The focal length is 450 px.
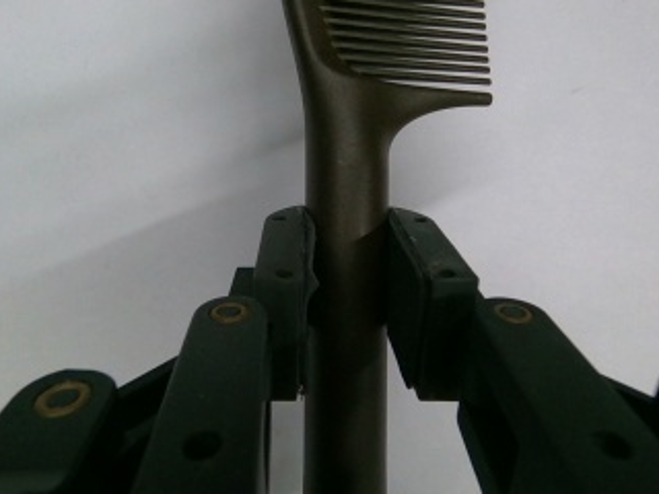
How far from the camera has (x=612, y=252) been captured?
0.535 feet

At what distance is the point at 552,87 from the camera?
0.16 m

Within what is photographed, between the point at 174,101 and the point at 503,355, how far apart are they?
121 millimetres

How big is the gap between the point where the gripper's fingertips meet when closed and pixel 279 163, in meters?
0.05

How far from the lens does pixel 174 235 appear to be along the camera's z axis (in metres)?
0.14

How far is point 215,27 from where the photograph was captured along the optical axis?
142 mm

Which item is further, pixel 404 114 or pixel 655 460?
pixel 404 114

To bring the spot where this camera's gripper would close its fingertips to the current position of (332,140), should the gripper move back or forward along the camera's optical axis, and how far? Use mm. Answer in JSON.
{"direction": "back", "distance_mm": 24}

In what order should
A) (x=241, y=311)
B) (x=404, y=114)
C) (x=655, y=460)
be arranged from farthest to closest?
(x=404, y=114), (x=241, y=311), (x=655, y=460)

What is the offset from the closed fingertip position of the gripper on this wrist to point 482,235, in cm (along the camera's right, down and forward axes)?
(4.5, -1.0, 4.1)

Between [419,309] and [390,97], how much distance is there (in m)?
0.04

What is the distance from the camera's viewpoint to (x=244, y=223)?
0.456ft

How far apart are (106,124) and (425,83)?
96 mm

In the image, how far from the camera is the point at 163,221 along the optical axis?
134 mm

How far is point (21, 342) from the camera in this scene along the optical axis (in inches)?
4.88

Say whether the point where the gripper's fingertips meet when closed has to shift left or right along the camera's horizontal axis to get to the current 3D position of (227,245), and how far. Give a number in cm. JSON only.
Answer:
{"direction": "left", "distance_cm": 3.9}

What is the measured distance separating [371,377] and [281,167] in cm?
7.8

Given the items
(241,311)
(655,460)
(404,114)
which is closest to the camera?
(655,460)

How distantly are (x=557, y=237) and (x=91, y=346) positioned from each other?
156mm

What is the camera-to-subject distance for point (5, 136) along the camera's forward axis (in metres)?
0.13

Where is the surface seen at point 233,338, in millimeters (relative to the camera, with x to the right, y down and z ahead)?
(-14, 13, 64)

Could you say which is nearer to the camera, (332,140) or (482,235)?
(332,140)

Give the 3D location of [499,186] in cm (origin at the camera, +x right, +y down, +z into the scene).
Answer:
(5.9, -2.1, 15.7)

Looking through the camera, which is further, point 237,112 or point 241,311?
point 237,112

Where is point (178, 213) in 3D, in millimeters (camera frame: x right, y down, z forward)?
(-47, -10, 136)

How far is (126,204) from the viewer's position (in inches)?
5.23

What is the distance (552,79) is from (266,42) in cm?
10.4
